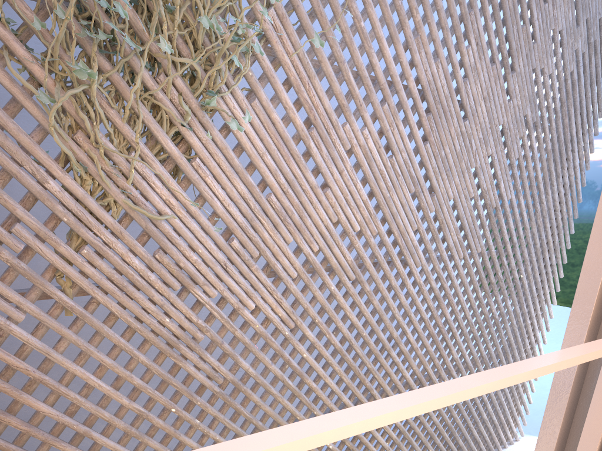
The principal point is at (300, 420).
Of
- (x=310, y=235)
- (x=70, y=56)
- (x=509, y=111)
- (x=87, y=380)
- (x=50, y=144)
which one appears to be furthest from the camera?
(x=509, y=111)

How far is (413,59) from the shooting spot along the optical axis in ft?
6.95

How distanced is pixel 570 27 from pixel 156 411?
11.4 feet

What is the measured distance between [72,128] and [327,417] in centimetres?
154

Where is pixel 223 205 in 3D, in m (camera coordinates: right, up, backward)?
(-0.28, 0.77, -1.74)

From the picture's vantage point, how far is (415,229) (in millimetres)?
2492

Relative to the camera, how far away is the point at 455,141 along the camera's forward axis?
97.6 inches

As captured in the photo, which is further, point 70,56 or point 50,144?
point 50,144

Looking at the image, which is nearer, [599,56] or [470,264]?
[470,264]

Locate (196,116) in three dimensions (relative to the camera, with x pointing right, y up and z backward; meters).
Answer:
(-0.34, 0.99, -1.58)

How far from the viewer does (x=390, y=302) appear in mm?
2547

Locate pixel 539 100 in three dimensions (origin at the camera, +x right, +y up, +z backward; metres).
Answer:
(1.43, 1.92, -2.90)

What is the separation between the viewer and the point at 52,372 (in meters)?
2.88

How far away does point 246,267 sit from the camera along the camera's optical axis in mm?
1874

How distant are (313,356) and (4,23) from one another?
2.99m

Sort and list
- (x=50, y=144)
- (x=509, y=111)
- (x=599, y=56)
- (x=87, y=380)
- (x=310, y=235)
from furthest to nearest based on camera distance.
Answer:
(x=599, y=56) > (x=509, y=111) > (x=50, y=144) > (x=310, y=235) > (x=87, y=380)

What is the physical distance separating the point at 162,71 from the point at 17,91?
0.43 meters

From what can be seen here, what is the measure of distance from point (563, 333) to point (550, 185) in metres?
5.58

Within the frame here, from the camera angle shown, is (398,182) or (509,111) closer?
(398,182)

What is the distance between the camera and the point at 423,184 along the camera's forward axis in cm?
241

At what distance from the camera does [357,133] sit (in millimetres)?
2030

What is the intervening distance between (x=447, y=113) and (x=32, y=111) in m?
1.92

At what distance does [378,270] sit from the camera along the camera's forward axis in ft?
8.16
